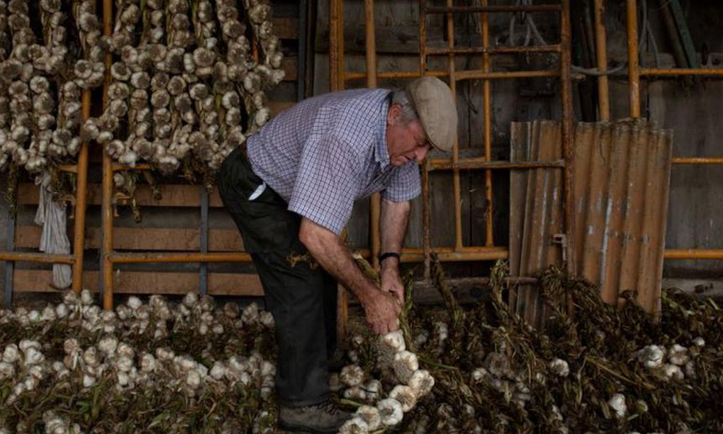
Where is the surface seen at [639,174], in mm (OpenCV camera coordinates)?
(1314, -199, 3991)

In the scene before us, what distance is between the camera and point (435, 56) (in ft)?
13.8

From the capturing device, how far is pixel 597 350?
3.54 meters

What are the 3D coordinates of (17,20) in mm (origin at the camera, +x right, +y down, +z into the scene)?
(-1697, -972, 3999)

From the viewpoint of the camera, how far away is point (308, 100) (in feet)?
10.0

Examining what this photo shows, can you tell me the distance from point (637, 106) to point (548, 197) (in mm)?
647

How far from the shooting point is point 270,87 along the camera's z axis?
13.4ft

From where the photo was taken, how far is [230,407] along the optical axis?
3.07 meters

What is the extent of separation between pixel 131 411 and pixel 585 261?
7.29ft

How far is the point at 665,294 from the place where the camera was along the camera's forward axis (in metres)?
4.04

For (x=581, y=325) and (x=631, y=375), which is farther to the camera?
(x=581, y=325)

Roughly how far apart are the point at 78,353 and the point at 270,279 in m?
0.95

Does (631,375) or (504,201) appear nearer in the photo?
(631,375)

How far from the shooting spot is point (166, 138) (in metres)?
3.99

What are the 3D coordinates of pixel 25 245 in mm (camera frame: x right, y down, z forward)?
(-1838, 157, 4406)

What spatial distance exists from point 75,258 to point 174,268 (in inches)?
21.8

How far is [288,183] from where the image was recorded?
3.00 metres

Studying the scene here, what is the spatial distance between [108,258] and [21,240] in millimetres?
602

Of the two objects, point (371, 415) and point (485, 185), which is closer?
point (371, 415)

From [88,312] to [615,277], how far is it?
100 inches

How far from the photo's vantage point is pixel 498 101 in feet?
14.5
